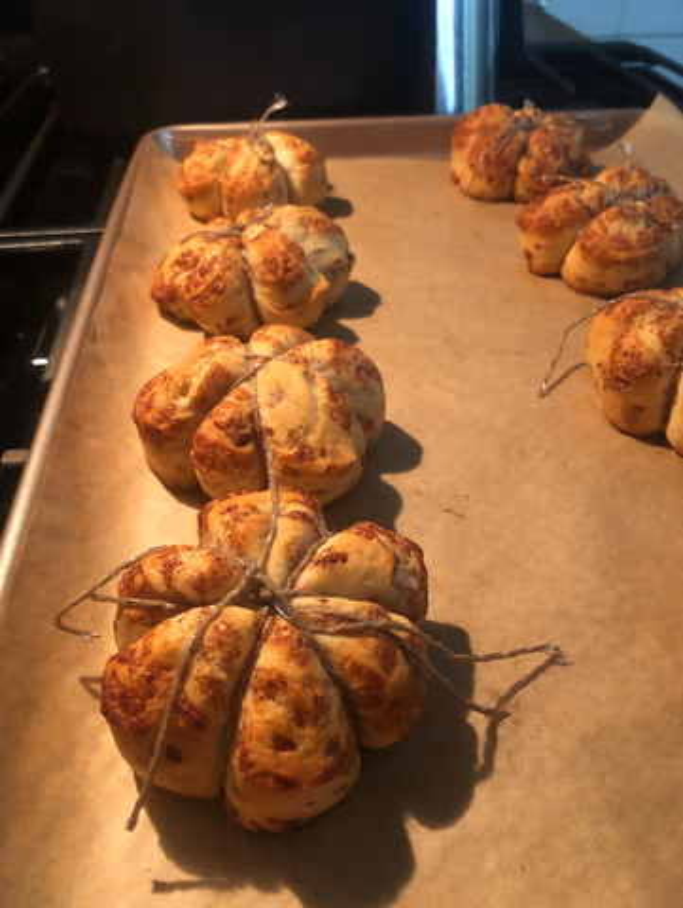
**Question:** How wide is the baked bread roll at x=269, y=663 from the gripper's point of view? In centimeters, please. Roughly is fine. Use a full sentence.
**Answer:** To grasp the baked bread roll at x=269, y=663, the gripper must open about 9 cm.

**Question:** Set the gripper width for the twine tied around roll at x=282, y=608: how wide is it? In centimeters, please. Roughly is fine. Use a full sentence.
**Answer:** From the image, the width of the twine tied around roll at x=282, y=608 is estimated at 14 cm.

